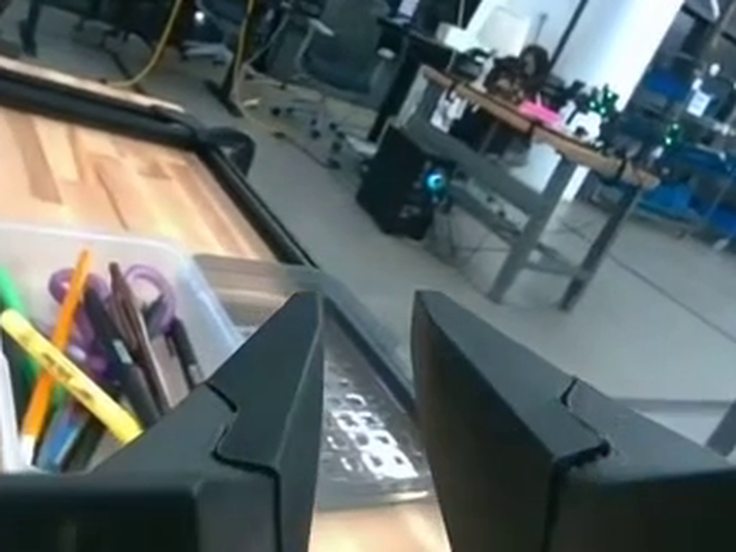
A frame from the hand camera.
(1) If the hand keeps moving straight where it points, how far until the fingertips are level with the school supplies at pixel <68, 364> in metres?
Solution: Around 0.189 m to go.
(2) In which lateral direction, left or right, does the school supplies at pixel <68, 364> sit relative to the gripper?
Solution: Pretty sure it's left.
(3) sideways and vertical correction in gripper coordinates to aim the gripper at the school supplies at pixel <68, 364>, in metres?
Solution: It's 0.126 m left and 0.128 m down in the gripper's frame.
